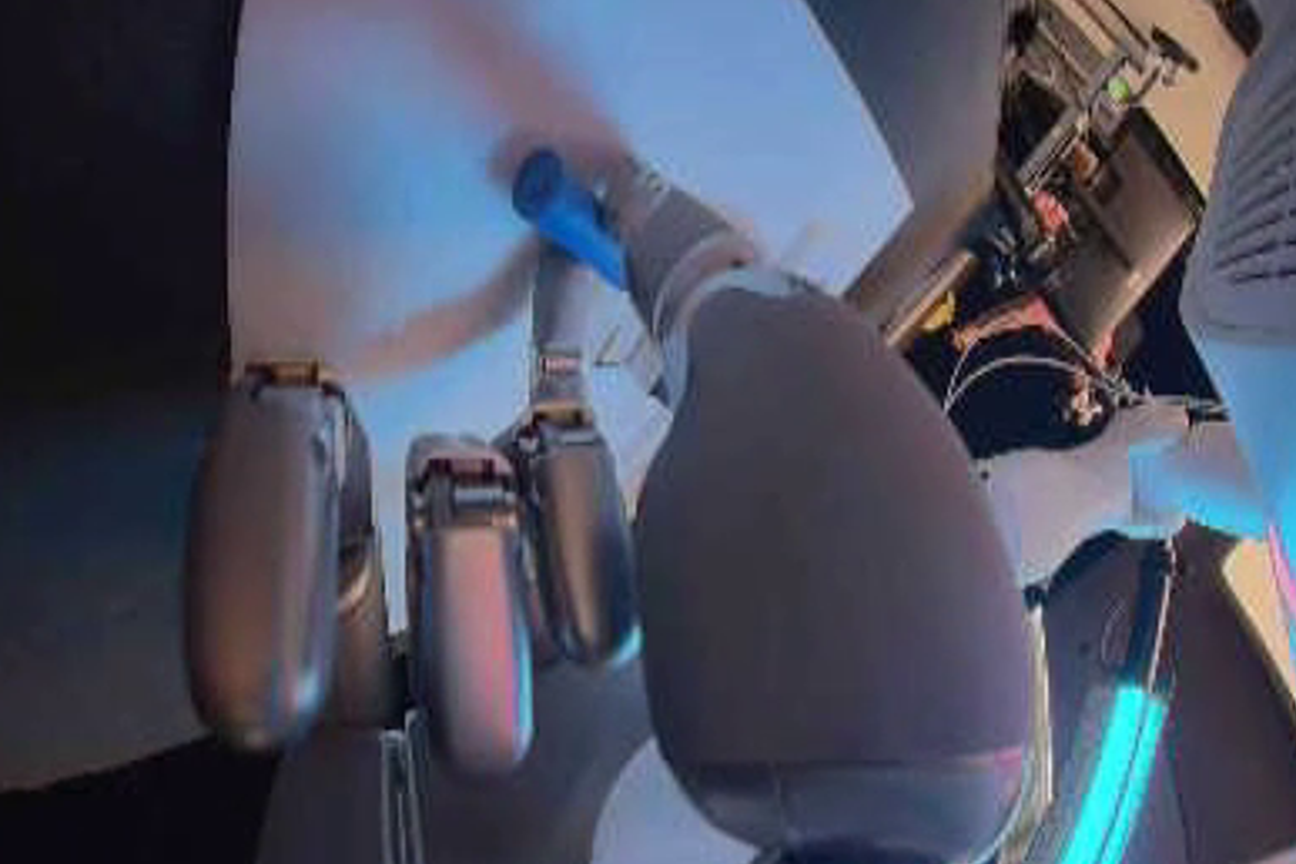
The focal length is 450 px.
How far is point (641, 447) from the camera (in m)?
0.307
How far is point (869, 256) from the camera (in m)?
0.326
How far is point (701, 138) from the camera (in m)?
0.128
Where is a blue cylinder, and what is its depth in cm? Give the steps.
Position in the image: (560, 205)
Endpoints: (553, 242), (598, 201)
Size in pixels = sqrt((598 - 553)^2 + (242 - 201)^2) = 61 px
Real size: about 1.5 cm
Distance = focal length * real size / size in pixels = 450 * 1.5 / 61 = 11.1 cm
